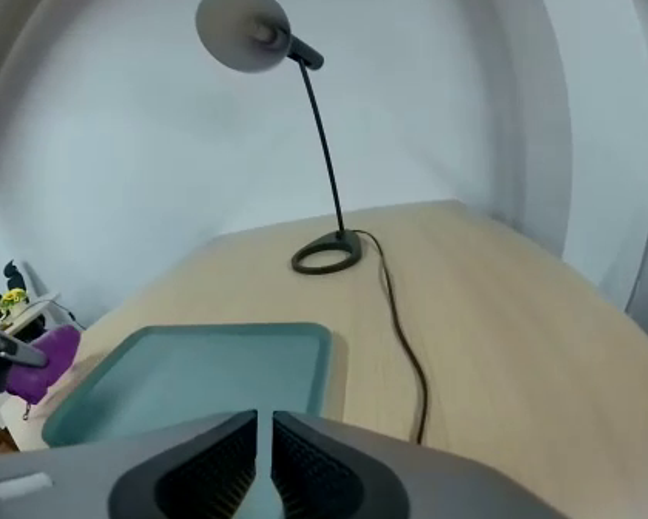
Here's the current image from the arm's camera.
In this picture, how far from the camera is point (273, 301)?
around 358 millimeters
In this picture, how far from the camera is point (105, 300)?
around 1126 millimeters
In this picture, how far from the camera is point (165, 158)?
around 848 millimeters
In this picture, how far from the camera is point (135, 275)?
around 1026 millimeters
